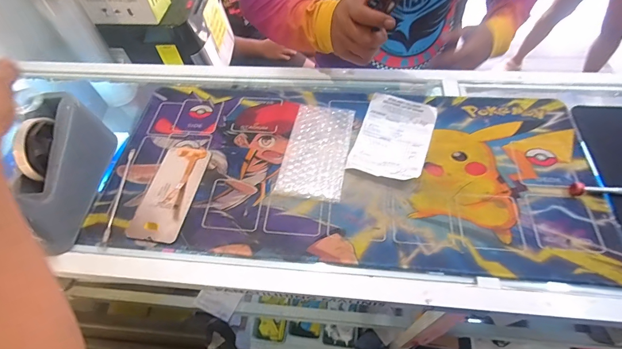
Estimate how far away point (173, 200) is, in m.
0.474
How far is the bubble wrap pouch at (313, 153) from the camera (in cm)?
50.2
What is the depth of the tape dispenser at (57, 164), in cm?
44.8
